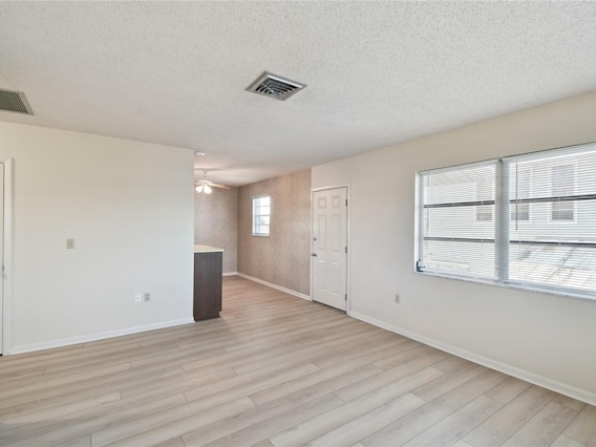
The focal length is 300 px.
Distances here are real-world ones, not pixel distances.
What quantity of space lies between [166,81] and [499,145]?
10.2ft

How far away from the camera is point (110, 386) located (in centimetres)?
268

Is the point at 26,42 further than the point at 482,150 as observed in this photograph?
No

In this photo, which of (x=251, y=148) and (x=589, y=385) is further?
(x=251, y=148)

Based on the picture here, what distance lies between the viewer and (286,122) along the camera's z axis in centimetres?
323

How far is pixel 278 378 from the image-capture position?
2.83 metres

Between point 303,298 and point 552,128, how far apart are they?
4533 millimetres

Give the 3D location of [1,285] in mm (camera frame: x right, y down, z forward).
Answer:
(-3163, 667, 3338)

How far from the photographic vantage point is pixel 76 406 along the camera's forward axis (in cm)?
238

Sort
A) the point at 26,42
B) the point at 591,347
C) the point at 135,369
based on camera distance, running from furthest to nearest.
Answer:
the point at 135,369, the point at 591,347, the point at 26,42

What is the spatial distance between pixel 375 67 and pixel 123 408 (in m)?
3.13

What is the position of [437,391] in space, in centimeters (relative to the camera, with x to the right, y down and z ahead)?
(120, 145, 259)

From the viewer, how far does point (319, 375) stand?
2882 millimetres

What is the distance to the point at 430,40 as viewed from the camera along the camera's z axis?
178 centimetres

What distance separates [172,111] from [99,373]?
2.58 meters

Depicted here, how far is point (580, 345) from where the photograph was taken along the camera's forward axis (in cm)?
246

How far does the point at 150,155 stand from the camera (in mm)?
4138

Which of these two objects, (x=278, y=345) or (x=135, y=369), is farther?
(x=278, y=345)

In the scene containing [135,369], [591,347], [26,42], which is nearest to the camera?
[26,42]

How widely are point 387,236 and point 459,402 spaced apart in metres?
2.19

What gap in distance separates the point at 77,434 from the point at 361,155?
434cm

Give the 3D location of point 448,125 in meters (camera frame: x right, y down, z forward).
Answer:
(1.65, -1.07, 3.28)

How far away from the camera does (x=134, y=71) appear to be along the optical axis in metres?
2.21
